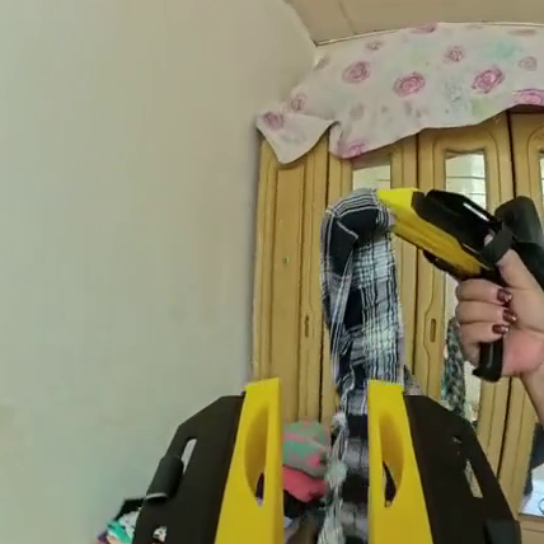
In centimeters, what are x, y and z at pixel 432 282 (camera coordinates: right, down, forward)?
(86.4, 2.4, 183.9)

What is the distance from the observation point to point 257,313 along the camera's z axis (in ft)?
7.930

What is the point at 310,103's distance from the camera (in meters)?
2.457

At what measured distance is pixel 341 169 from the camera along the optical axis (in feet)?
7.478

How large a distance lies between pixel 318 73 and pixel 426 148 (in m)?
1.045

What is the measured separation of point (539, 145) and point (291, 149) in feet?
4.930

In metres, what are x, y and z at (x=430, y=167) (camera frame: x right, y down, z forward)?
(0.876, -0.656, 1.969)

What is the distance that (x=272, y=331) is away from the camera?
7.720ft

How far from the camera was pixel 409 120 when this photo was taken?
76.69 inches

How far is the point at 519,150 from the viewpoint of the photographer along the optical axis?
1.679 m

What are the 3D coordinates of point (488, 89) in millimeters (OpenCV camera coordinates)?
(1087, -1089, 1664)

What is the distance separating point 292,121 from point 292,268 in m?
1.023

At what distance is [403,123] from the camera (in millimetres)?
1969

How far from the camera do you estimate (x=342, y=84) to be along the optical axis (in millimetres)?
2337

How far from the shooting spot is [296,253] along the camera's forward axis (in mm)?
2361
